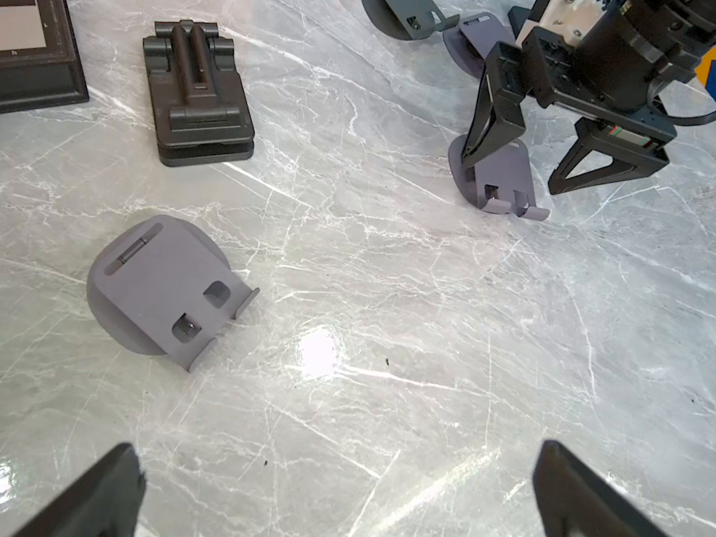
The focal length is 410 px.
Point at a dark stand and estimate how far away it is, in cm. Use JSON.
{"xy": [205, 131], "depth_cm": 29.0}
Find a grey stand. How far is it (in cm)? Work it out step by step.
Position in the image: (165, 289)
Endpoints: (111, 242), (215, 336)
Span in the image = √((215 − 111)² + (336 − 242)²) = 140 px
Real span ≈ 8.0 cm
Depth = focal length × real span ÷ span in the image = 410 × 8.0 ÷ 140 = 23.4 cm
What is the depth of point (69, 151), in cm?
28.2
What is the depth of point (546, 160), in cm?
40.9
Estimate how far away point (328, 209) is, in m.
0.319
